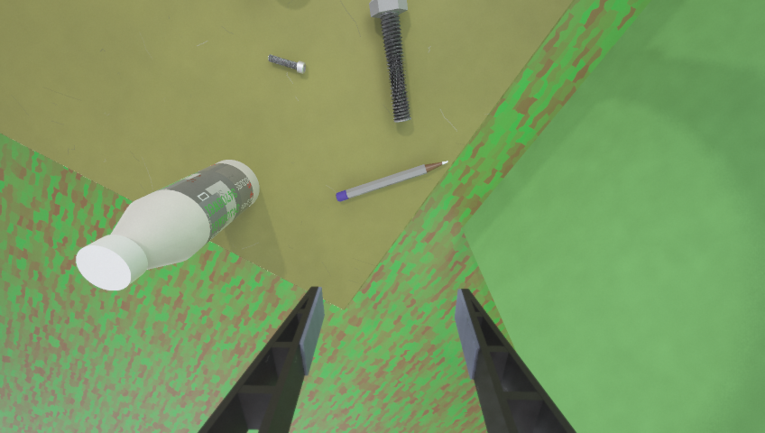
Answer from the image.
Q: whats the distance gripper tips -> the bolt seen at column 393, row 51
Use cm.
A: 19.8
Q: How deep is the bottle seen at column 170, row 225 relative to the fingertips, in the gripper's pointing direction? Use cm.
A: 6.7
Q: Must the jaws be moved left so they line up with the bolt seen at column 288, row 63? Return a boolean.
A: True
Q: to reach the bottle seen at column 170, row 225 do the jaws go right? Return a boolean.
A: False
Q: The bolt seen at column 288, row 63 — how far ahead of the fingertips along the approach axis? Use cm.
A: 17.9
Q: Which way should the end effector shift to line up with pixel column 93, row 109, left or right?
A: left
